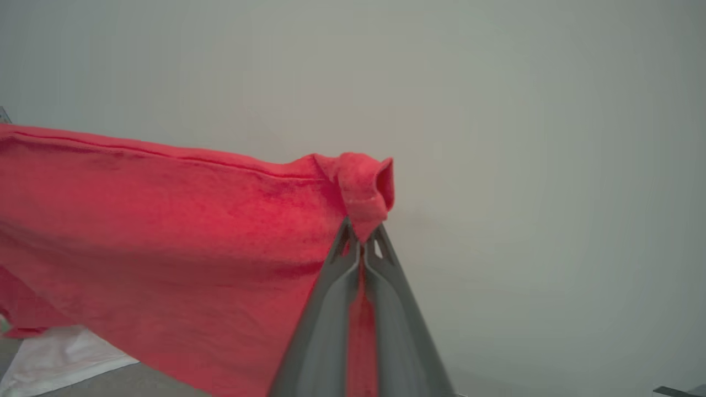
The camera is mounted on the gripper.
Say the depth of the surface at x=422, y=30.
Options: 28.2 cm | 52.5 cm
28.2 cm
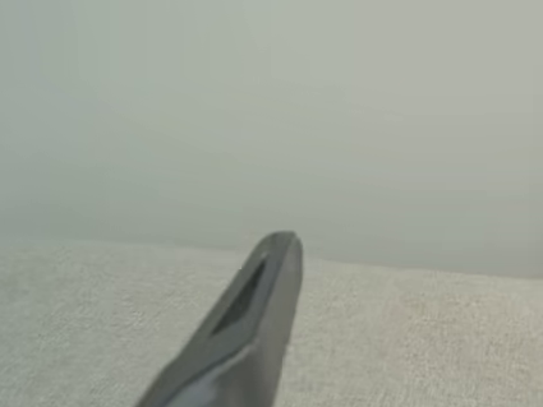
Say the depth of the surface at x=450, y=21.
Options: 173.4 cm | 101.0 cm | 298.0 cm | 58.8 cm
58.8 cm
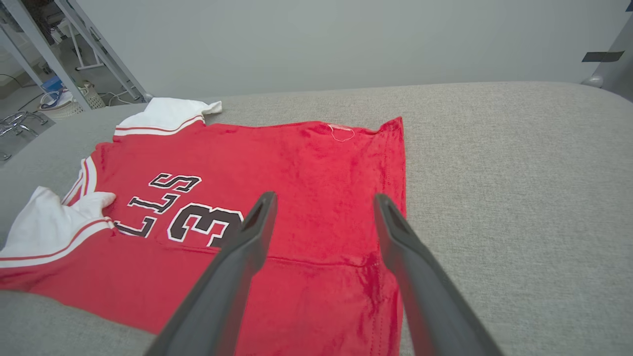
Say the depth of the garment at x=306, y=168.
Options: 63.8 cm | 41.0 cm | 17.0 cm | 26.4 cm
26.4 cm
